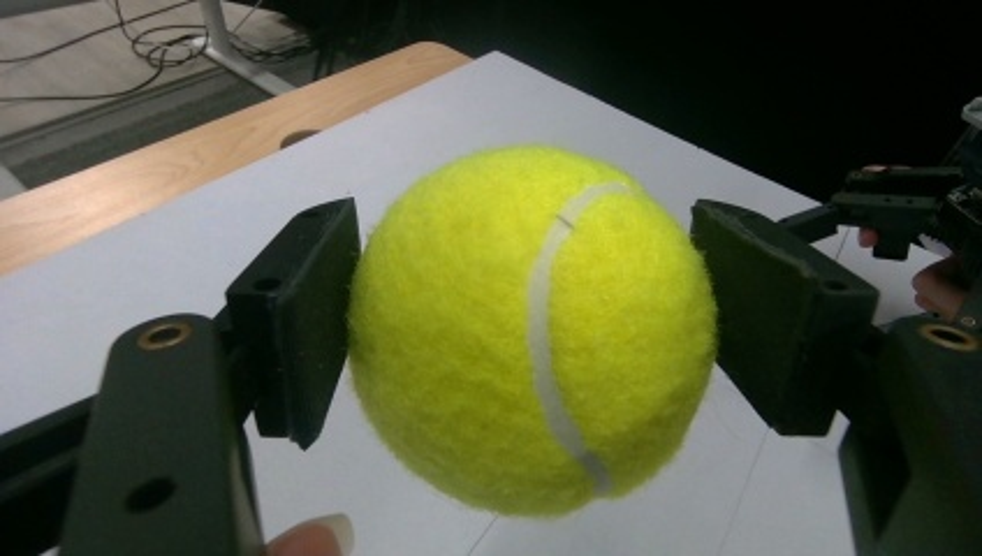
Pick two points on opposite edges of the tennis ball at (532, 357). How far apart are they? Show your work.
Physical span ≈ 5.4 cm
Edge pixels: (532, 147), (532, 515)
Span in the image = 515 - 147 = 368 px
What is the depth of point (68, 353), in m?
0.26
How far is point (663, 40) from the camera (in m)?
1.06
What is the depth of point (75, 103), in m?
1.58
